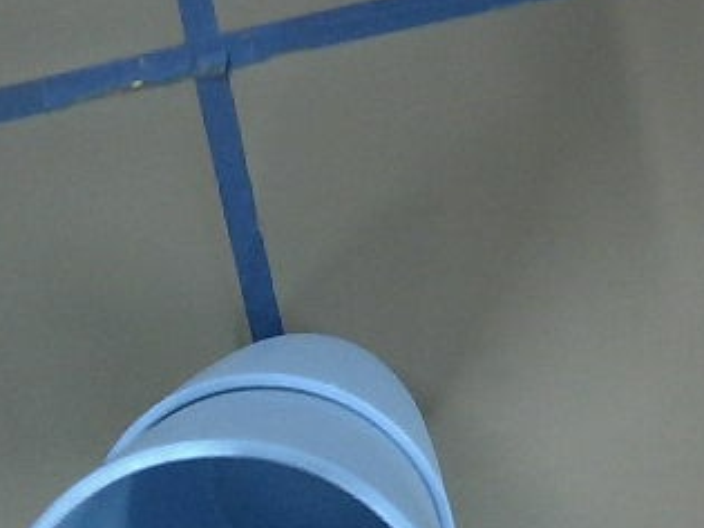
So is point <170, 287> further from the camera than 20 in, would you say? No
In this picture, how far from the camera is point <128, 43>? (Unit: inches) Around 12 in.
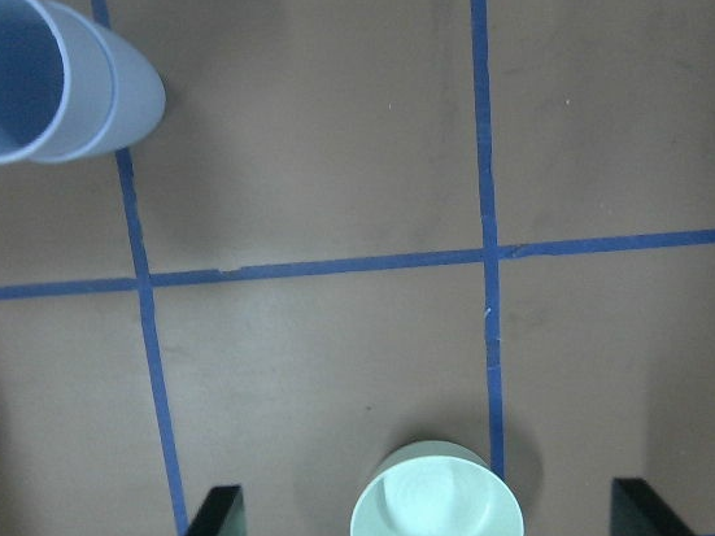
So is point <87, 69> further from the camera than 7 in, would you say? Yes
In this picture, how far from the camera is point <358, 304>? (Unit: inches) Around 17 in.
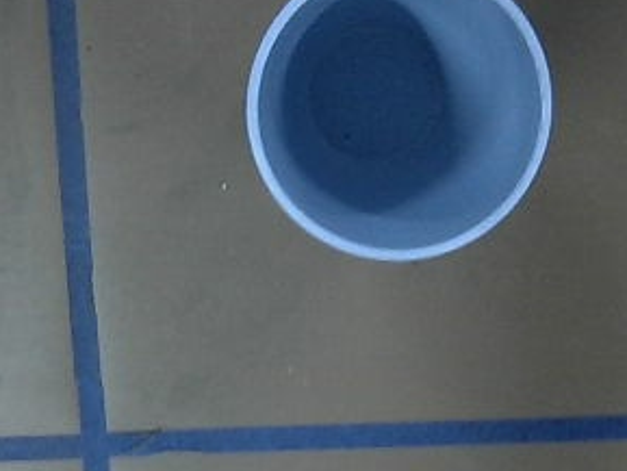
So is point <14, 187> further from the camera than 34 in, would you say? No
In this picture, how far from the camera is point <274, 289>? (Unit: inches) Around 15 in.
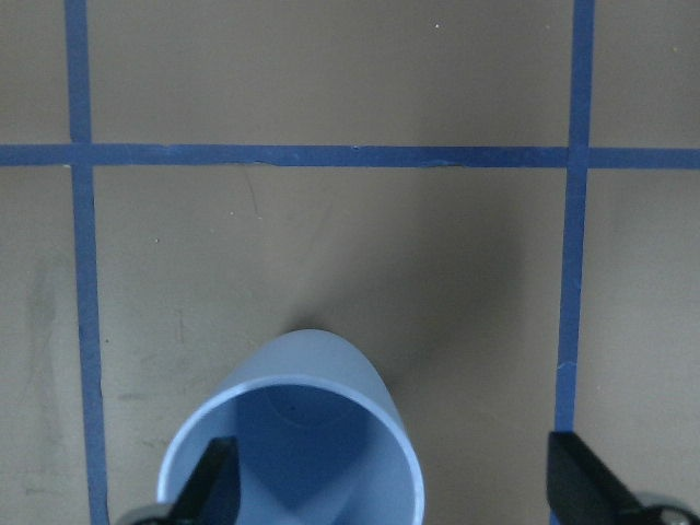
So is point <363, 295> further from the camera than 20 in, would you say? No
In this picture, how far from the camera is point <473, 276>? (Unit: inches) Around 10 in.
